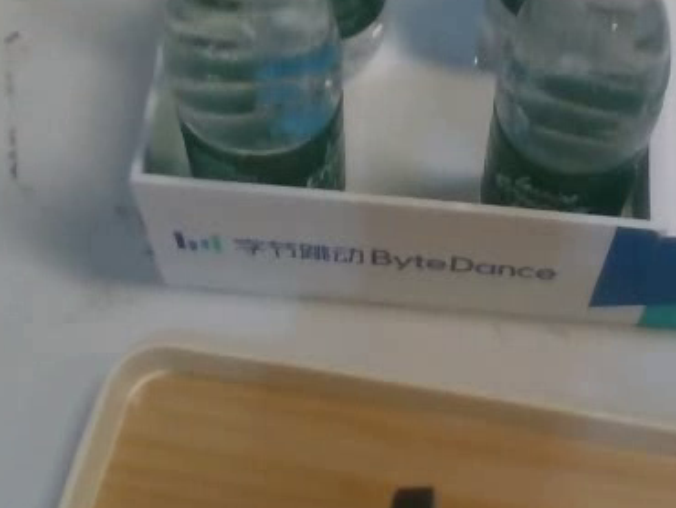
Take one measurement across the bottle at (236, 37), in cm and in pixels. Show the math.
Real size ≈ 5.6 cm
Opposite edges: (166, 40), (337, 35)
Size in the image = √((337 - 166)² + (40 - 35)²) = 171 px
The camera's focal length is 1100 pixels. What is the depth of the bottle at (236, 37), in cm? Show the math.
Depth = focal length · real size / size in the image = 1100 · 5.6 / 171 = 36.0 cm
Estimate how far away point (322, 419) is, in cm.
44.0
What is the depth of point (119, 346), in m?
0.451
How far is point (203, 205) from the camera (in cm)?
40.7
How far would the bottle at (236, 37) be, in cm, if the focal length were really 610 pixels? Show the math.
Depth = focal length · real size / size in the image = 610 · 5.6 / 171 = 20.0 cm
